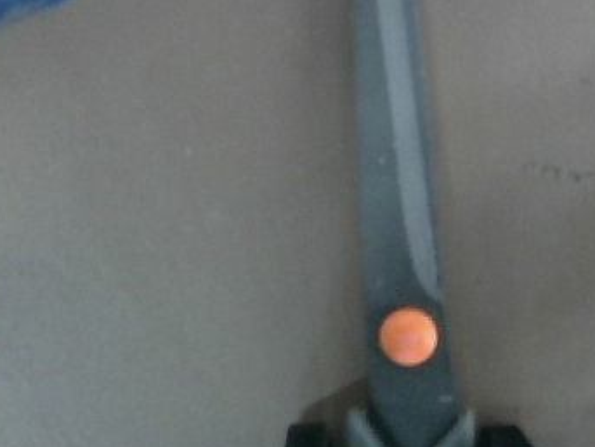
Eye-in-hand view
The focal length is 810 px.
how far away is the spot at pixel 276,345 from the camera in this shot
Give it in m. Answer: 0.148
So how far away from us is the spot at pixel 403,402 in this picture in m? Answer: 0.142
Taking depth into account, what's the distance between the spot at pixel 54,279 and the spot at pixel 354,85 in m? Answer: 0.065
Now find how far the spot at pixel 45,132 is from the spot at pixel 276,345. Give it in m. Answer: 0.056
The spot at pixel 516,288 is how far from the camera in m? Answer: 0.141
